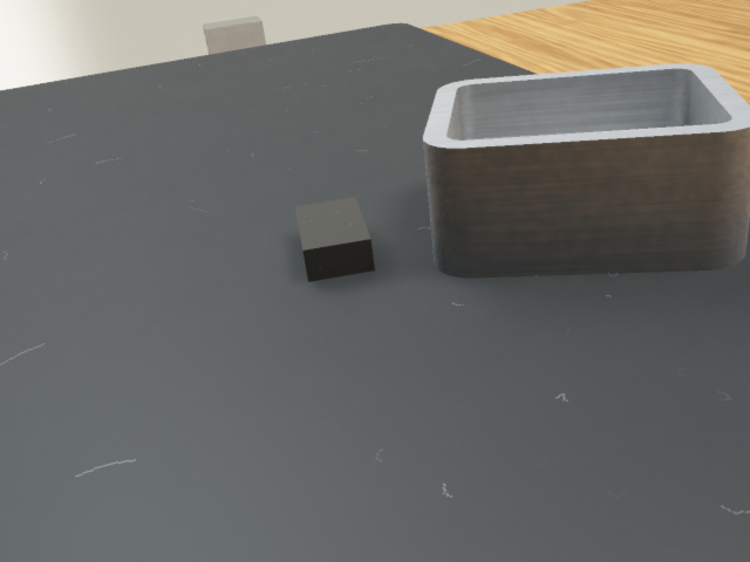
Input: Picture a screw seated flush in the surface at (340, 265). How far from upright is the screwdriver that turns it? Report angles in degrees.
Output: 90°
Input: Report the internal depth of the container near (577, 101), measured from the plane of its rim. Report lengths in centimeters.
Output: 3.4 cm
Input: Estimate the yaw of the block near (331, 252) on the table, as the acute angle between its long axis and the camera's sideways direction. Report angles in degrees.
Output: 81°
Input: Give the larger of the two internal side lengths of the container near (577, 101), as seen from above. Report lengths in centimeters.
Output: 8.0 cm
